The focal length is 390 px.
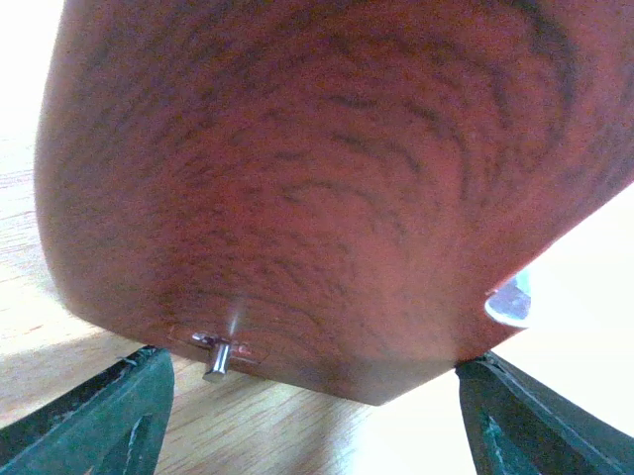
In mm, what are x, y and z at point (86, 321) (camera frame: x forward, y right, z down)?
(103, -61, 23)

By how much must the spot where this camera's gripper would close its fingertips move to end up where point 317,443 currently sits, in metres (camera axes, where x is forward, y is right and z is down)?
(0.018, 0.000, 0.028)

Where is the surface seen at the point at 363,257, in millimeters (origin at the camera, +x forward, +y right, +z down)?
(65, 8, 4)

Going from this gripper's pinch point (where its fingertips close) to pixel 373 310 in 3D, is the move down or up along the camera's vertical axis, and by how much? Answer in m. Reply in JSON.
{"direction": "up", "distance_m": 0.019}

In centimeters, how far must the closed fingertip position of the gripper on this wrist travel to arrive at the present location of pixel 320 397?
3.0

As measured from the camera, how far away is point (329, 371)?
0.104 m

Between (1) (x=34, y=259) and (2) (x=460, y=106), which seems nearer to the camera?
(2) (x=460, y=106)

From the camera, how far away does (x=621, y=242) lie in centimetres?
22.2

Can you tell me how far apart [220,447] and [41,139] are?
87mm

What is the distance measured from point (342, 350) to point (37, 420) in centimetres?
6.0

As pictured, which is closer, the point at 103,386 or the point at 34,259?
the point at 103,386

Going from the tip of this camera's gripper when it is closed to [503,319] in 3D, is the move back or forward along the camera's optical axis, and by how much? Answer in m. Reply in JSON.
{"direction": "back", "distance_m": 0.021}

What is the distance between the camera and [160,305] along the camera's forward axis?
0.286 ft

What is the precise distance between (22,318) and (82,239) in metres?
0.048

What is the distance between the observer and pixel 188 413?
105mm

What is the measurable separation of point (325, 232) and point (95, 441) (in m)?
0.053

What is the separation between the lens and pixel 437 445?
4.98 inches

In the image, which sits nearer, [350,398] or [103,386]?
[103,386]

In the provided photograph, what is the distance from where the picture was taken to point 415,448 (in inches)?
4.86

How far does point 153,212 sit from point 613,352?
21.0cm

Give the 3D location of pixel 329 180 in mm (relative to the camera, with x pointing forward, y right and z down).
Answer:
(54, 2, -7)

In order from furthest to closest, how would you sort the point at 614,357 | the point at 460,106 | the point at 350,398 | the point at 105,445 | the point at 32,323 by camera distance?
the point at 614,357 > the point at 350,398 > the point at 32,323 > the point at 105,445 > the point at 460,106

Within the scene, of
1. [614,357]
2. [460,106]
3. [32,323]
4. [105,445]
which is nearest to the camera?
[460,106]

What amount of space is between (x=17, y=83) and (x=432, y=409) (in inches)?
7.02

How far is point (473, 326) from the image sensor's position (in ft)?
0.252

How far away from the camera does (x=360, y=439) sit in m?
0.118

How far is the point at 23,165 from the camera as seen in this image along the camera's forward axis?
0.386ft
